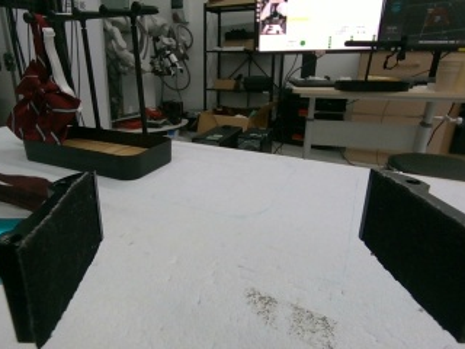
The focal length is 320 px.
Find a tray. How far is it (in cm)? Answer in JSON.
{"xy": [124, 156], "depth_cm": 35.7}
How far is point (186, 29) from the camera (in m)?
3.249
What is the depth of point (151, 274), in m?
0.210
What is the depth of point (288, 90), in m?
2.759
